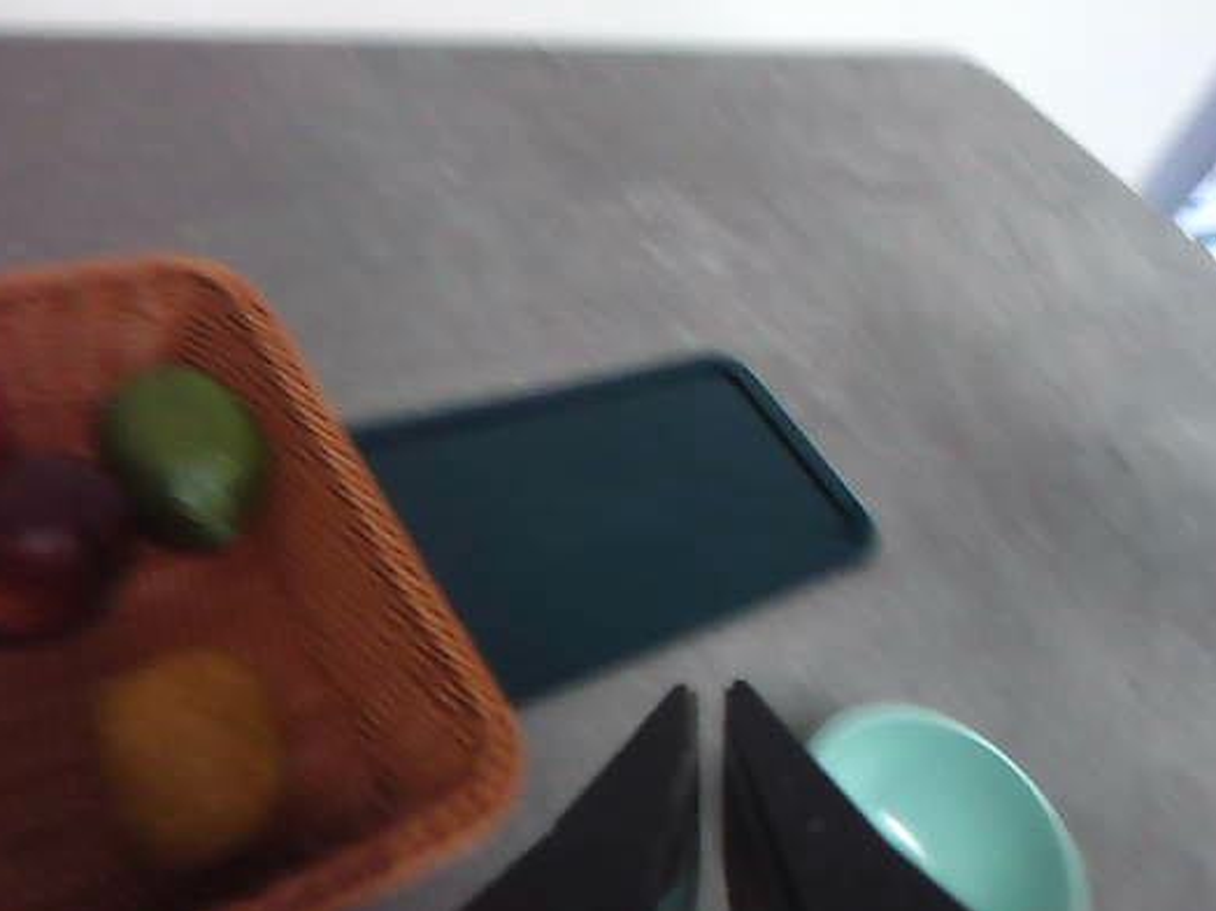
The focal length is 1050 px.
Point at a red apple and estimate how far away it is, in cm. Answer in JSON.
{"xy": [40, 528], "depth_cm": 34.9}
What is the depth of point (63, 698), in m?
0.371
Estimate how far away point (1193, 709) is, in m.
0.580
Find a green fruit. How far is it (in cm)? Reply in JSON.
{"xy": [180, 438], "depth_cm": 39.5}
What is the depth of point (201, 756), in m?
0.329
